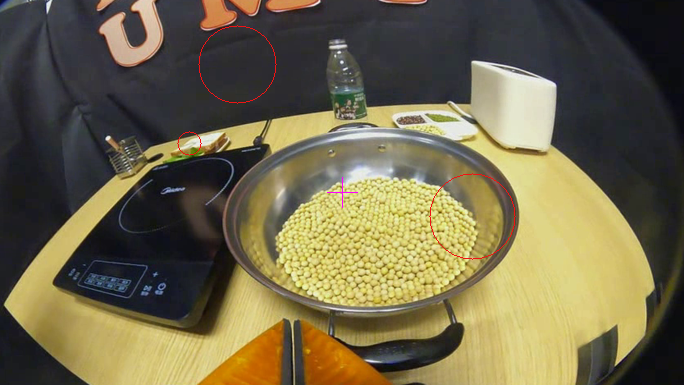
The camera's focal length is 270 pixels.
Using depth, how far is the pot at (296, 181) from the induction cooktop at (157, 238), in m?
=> 0.168 m
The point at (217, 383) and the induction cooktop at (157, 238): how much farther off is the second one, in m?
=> 0.152 m
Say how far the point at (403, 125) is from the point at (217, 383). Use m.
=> 0.558 m
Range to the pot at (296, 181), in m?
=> 0.288 m
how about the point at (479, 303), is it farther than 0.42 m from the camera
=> No
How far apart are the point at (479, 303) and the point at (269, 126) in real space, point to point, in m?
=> 0.655 m
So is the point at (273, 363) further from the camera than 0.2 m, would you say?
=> No
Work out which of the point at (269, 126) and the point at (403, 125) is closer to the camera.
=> The point at (403, 125)
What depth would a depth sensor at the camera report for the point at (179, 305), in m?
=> 0.149 m
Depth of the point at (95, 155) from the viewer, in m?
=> 0.606 m
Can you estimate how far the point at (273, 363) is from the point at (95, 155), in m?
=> 0.994 m
